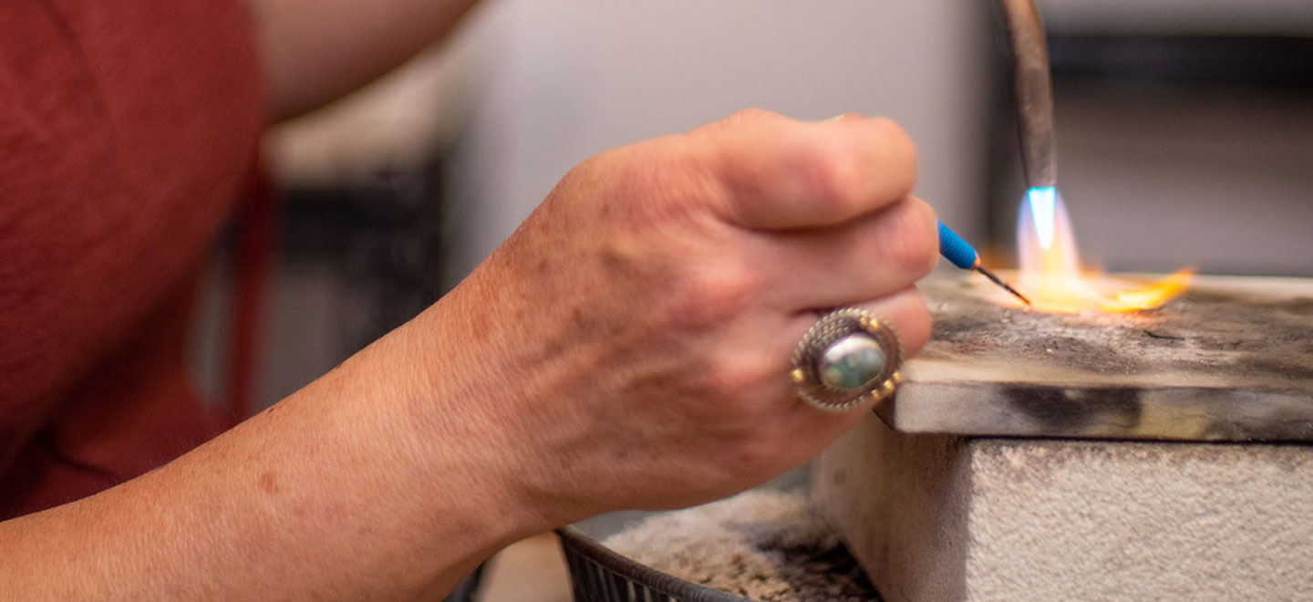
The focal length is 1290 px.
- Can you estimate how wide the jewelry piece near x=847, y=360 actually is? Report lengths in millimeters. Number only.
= 23
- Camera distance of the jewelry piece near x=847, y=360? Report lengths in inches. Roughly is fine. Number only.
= 10
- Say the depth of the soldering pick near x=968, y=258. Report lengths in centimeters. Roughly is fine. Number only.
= 32
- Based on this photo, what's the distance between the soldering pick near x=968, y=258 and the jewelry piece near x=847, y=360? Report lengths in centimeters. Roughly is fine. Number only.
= 7
